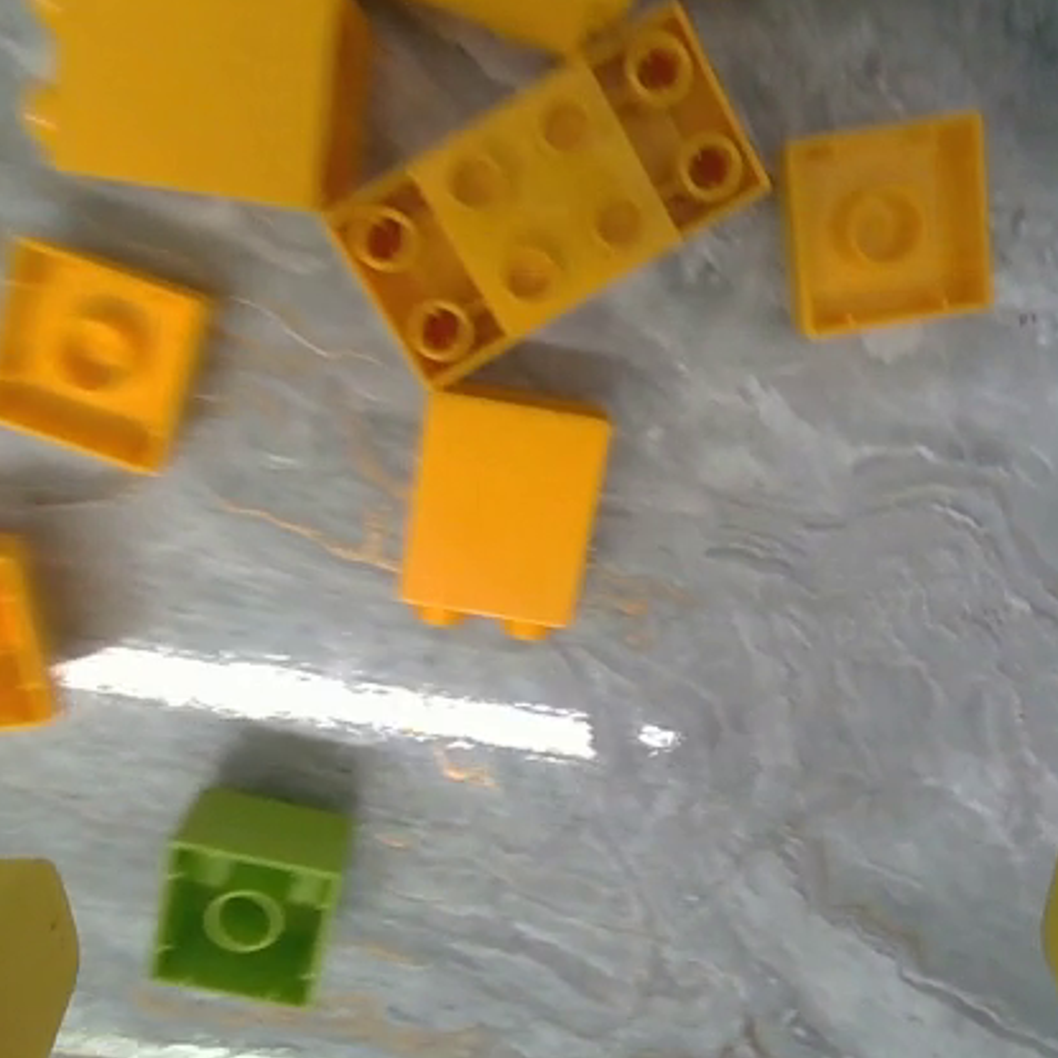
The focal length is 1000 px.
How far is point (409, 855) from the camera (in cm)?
20.6
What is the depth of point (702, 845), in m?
0.21
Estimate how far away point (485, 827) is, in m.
0.20
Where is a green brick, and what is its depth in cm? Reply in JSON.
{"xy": [253, 862], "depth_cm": 18.3}
